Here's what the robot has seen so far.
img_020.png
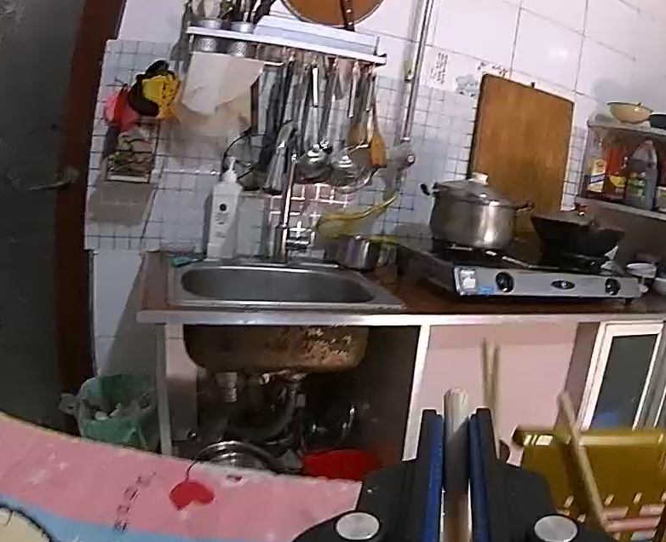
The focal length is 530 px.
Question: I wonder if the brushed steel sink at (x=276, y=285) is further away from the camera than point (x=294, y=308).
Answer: Yep.

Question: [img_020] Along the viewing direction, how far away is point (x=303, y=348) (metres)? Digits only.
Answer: 1.2

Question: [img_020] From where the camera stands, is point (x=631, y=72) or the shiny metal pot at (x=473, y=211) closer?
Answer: shiny metal pot at (x=473, y=211)

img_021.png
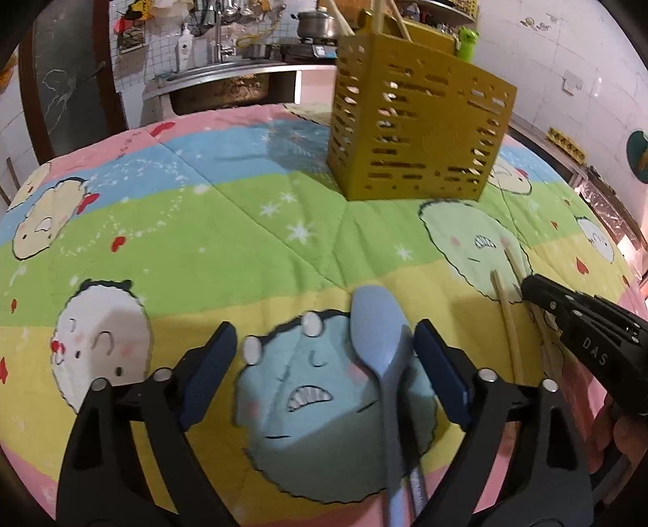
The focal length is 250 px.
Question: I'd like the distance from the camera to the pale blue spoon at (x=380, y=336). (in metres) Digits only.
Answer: 0.1

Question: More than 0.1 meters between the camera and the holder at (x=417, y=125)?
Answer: Yep.

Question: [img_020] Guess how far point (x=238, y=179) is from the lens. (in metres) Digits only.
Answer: 1.5

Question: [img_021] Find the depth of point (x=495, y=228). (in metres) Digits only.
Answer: 0.2

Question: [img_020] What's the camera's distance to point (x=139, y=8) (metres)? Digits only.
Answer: 1.3

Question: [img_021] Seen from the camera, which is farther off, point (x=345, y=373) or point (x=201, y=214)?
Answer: point (x=201, y=214)

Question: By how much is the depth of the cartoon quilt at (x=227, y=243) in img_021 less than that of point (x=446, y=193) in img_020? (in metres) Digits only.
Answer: 1.2

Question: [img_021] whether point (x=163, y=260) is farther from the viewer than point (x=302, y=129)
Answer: Nope.

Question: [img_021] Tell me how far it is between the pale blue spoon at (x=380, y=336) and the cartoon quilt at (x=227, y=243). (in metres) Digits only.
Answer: 0.1

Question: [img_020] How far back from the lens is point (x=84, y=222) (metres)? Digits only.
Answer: 1.4

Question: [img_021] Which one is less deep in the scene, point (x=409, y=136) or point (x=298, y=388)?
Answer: point (x=298, y=388)

